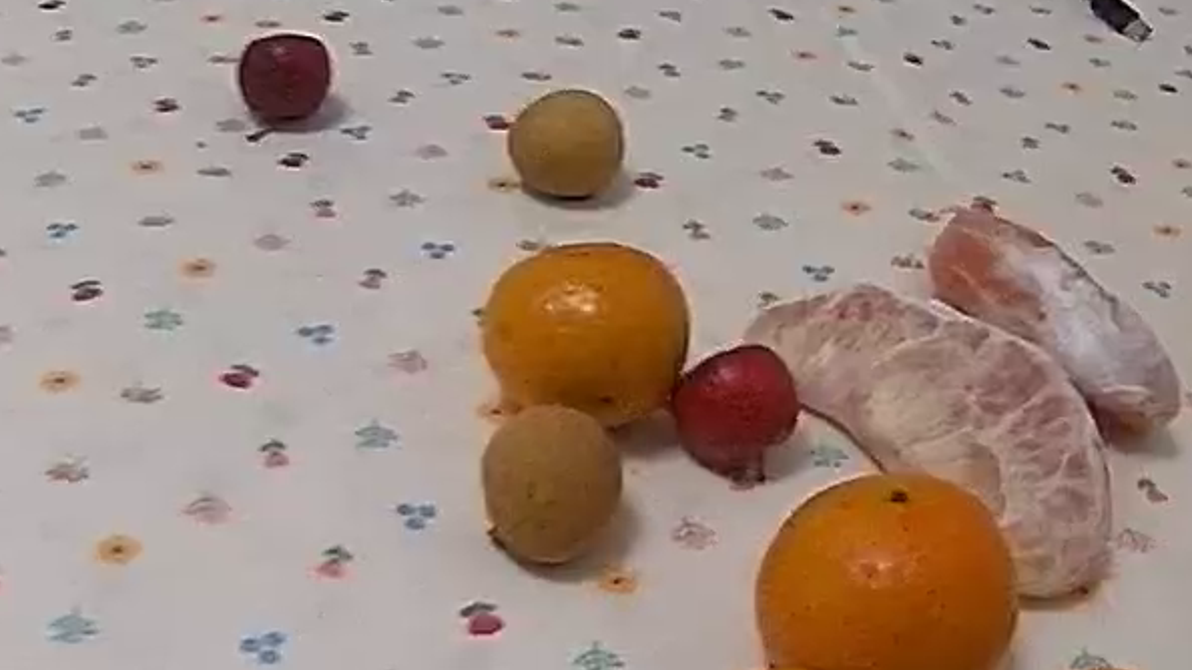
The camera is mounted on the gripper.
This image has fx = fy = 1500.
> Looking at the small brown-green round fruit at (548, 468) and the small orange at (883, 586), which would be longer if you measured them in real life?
small orange
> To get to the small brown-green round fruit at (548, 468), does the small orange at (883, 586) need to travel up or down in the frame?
up
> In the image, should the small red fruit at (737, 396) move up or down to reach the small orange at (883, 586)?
down
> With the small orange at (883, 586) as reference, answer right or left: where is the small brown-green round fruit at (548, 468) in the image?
left
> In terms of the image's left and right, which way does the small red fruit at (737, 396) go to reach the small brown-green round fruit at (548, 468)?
left
